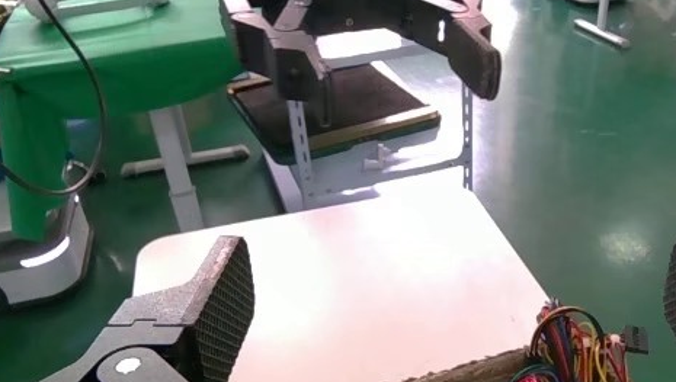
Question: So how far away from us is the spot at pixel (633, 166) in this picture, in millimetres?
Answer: Its depth is about 2361 mm.

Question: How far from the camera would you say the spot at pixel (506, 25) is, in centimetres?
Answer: Roughly 394.3 cm.

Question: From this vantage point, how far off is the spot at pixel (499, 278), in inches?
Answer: About 37.6 in from the camera.

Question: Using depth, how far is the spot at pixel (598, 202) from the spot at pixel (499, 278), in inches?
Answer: About 55.5 in apart.

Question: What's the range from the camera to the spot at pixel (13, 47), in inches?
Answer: The depth is 61.8 in.

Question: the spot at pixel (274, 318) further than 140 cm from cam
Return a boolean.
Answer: false

